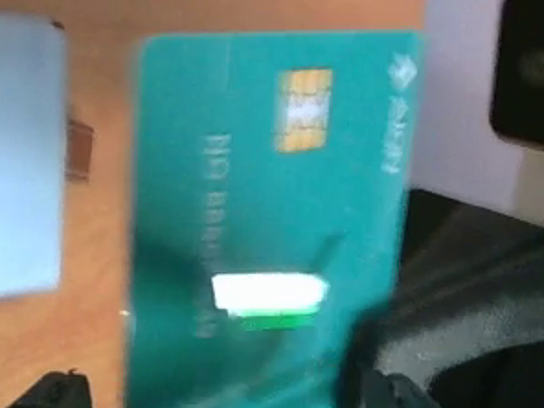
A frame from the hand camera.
Estimate the distance from the camera to the point at <366, 271>.

117 mm.

What's the depth of the point at <204, 114> in this frame?

85 mm.

Where along the depth axis is the point at <114, 4>, counting from the camera?

296 mm.

What's the depth of the point at <0, 298> in this frame?

264 mm.

What depth would a depth sensor at the camera report for the point at <201, 399>?

99 mm.

The point at <48, 94> is how far from the camera?

241 mm.

what depth is the point at <81, 329> at

309 mm.

